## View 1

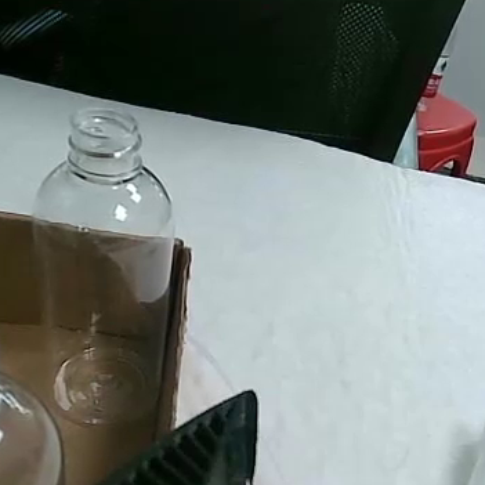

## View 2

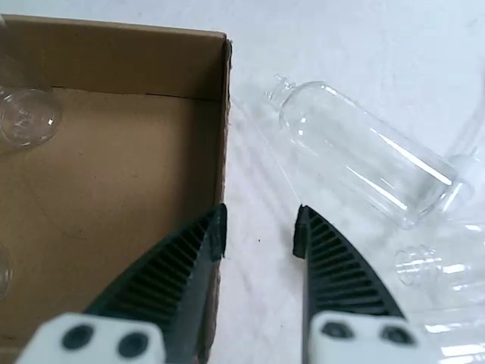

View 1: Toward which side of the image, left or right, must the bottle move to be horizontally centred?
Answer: right
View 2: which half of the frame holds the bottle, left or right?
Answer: right
